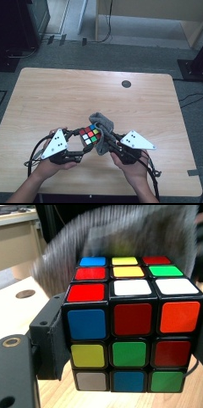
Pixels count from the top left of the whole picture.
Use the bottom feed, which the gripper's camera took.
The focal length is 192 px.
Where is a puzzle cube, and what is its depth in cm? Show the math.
Location: (132, 324)
Endpoints: (64, 322), (198, 325)
Size in pixels = √((198 − 64)² + (325 − 322)²) = 134 px
Physical size ≈ 5.7 cm
Distance from the camera = focal length × physical size ÷ size in pixels = 192 × 5.7 ÷ 134 = 8.2 cm
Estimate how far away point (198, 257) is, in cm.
13.5
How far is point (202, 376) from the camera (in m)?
0.245
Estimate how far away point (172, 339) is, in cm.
8.4
